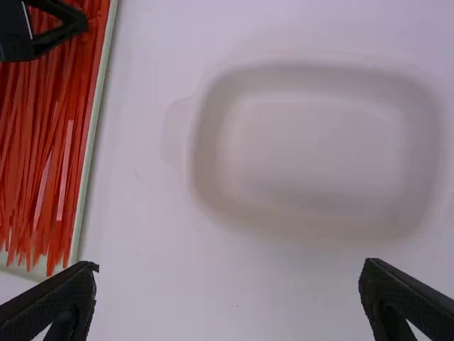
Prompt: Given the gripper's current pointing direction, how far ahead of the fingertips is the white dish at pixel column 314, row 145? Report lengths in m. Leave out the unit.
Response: 0.161

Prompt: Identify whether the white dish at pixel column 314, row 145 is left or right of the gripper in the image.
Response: right

